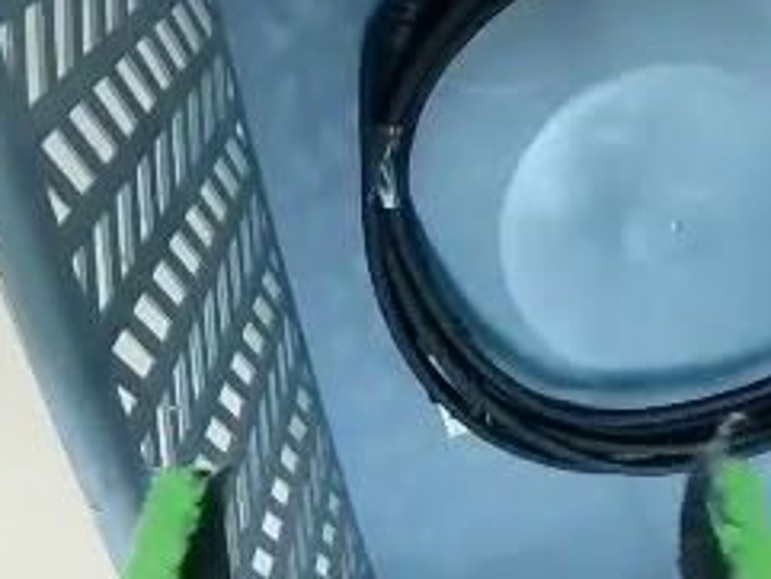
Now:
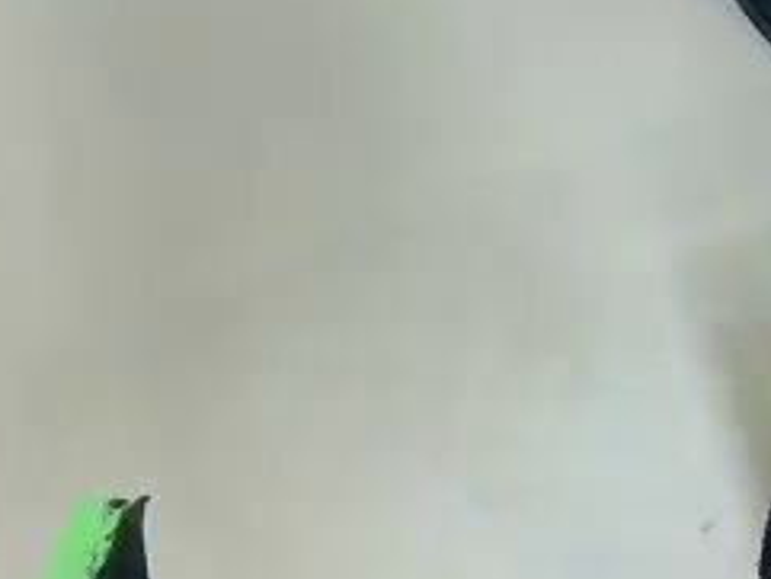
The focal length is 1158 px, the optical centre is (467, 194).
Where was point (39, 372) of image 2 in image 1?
out of view
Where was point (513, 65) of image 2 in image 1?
out of view
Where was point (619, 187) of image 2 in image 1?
out of view
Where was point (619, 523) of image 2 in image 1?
out of view
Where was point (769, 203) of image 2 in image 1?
out of view
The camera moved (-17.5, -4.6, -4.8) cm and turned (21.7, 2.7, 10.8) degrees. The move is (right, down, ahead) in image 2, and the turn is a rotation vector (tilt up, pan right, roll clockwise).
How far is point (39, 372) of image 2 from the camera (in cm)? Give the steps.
Same point in image 1: out of view, so can't triangulate
Depth by eye ~ 28.5 cm
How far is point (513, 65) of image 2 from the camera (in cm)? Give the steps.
Same point in image 1: out of view, so can't triangulate
Depth by eye ~ 29.6 cm
